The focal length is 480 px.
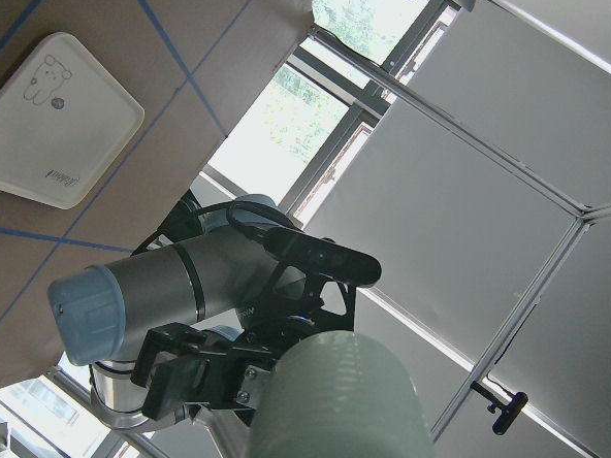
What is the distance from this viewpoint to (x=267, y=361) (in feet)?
0.86

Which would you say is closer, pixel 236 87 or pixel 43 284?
pixel 43 284

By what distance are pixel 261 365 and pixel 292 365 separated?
3.45 inches

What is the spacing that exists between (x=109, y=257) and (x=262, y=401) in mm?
1080

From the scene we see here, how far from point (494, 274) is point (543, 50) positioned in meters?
1.19

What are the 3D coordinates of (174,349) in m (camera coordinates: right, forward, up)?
(-0.063, 0.232, -0.058)

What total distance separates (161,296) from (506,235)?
7.091ft

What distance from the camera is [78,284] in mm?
391

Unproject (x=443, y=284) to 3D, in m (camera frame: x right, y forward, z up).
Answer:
(0.658, 2.294, -0.264)

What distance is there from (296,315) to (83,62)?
51.1 cm

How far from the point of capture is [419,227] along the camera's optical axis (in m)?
2.33

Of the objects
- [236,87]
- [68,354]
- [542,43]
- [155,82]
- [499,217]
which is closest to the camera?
[68,354]

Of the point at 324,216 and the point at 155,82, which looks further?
the point at 324,216

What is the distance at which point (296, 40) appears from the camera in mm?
1289

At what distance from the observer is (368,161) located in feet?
7.87

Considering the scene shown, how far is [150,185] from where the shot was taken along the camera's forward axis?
1.08m

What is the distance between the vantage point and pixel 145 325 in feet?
1.35

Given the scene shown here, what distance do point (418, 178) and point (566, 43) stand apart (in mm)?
1040

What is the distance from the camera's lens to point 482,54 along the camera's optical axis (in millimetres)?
2479

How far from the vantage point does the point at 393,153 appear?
94.05 inches

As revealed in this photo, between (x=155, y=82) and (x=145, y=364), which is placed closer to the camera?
(x=145, y=364)

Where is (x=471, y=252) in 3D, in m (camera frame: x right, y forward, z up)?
(0.792, 2.296, -0.111)

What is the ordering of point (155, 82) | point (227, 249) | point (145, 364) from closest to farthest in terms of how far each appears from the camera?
point (145, 364) → point (227, 249) → point (155, 82)
